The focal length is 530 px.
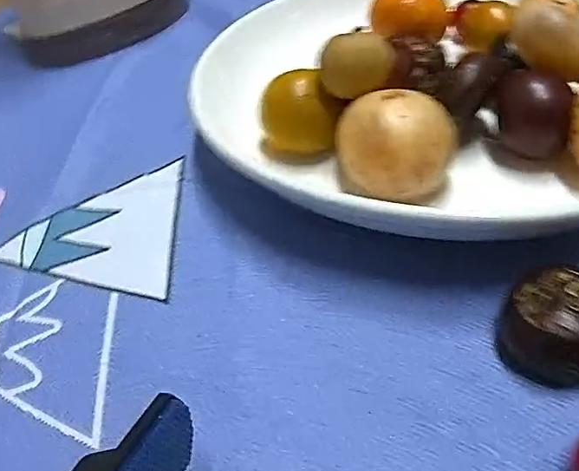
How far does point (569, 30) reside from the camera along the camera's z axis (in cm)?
19.1

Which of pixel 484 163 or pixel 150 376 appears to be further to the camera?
pixel 484 163

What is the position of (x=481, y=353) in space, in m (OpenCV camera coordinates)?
(0.061, 0.038, 0.160)

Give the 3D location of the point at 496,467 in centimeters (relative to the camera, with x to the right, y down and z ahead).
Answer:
(5.6, 6.6, 13.2)

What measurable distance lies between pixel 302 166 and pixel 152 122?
4.56 inches

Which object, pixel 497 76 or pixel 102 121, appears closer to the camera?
pixel 497 76

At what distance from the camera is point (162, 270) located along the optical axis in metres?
0.21

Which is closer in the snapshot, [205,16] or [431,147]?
[431,147]

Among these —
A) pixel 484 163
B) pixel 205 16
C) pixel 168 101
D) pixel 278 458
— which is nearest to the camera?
pixel 278 458

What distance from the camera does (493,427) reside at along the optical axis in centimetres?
14.1

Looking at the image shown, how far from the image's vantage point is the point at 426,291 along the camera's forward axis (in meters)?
0.18

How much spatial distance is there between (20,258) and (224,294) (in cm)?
11.0

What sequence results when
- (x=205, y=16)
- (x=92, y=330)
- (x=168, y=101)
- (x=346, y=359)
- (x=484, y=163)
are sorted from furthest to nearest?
(x=205, y=16)
(x=168, y=101)
(x=484, y=163)
(x=92, y=330)
(x=346, y=359)

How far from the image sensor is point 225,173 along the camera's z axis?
0.25 meters

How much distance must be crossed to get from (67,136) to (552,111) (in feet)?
0.88

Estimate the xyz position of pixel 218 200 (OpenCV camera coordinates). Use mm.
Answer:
(-32, -15, 235)

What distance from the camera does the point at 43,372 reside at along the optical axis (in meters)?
0.18

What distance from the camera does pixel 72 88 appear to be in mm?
356

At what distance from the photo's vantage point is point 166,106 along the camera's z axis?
0.31 meters

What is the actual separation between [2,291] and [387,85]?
19.0 cm

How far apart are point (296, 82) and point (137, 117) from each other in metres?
0.13

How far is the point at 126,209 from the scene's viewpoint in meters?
0.24

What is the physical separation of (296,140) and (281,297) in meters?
0.07
